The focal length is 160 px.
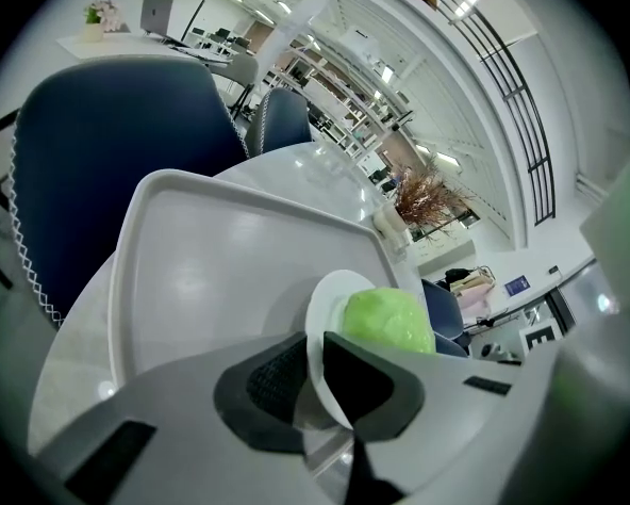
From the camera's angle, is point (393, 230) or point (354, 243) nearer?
point (354, 243)

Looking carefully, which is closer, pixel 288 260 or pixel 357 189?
pixel 288 260

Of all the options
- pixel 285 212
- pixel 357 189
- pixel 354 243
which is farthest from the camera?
pixel 357 189

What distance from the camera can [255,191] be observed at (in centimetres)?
16.1

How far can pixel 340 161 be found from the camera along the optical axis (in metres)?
0.611

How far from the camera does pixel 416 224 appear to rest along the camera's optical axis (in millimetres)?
422

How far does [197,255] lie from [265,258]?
61 mm

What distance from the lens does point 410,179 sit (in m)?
0.350

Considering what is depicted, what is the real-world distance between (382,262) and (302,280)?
0.739 feet

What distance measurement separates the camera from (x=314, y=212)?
221mm

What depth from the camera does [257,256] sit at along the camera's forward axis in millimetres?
147

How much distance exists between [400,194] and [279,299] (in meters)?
0.414

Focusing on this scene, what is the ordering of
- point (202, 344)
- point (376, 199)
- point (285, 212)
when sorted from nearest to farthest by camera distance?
point (202, 344), point (285, 212), point (376, 199)

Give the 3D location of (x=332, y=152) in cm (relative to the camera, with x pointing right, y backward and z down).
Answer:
(7.3, -61.2, -41.6)

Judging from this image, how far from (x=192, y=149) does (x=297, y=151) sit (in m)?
0.246

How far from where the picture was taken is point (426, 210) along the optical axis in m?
0.375

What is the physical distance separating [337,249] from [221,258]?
0.170 m

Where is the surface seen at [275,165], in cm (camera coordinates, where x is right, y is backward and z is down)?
(-7.2, -26.9, -15.8)

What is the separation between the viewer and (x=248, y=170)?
0.699ft

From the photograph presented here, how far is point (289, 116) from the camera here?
43.0 cm

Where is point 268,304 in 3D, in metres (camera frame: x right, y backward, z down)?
(-0.040, -0.132, 0.044)

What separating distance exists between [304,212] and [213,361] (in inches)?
7.42
